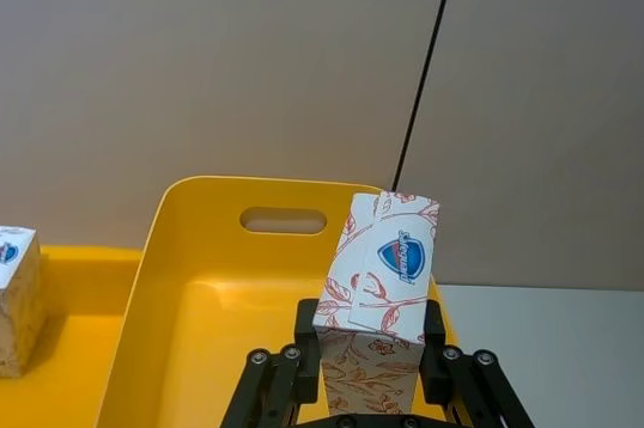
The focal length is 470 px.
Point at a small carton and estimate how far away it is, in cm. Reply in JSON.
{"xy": [370, 310], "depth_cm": 15.1}
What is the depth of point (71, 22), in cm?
31.6
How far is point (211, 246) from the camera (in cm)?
44.0
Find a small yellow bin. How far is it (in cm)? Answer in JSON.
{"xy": [219, 288], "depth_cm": 45.7}
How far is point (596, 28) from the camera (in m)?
0.353
